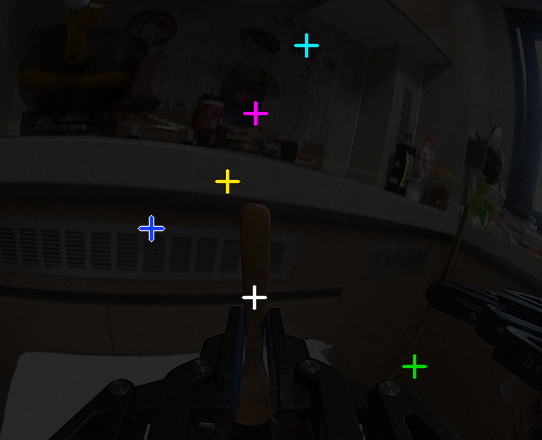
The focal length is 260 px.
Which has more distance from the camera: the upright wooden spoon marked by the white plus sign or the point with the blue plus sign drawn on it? the point with the blue plus sign drawn on it
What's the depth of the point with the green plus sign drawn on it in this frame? around 70.5 centimetres
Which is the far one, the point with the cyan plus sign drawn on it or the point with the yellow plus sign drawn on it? the point with the cyan plus sign drawn on it
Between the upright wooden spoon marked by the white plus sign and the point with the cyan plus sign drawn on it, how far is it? around 109.7 centimetres
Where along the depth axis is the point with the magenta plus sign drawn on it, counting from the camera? around 90.7 centimetres
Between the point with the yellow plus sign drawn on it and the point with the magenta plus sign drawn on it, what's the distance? around 67.4 centimetres
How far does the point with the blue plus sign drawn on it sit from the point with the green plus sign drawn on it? around 90.1 centimetres
